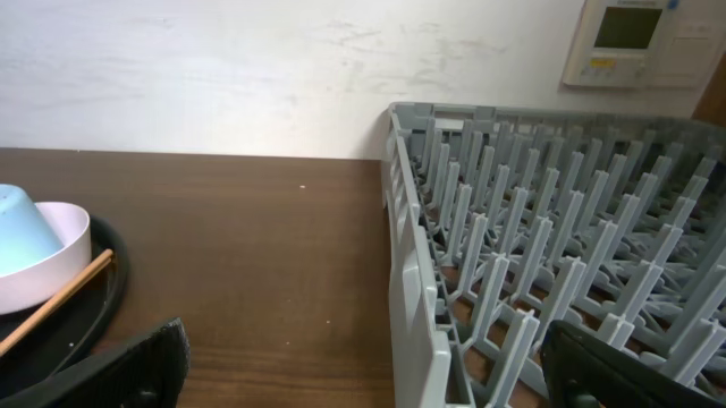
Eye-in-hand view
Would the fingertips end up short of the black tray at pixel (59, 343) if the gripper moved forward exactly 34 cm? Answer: Nope
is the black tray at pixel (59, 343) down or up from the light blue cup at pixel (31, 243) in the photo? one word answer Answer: Down
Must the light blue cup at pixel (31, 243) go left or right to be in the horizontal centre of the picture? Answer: Right
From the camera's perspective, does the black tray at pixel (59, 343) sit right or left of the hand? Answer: Left
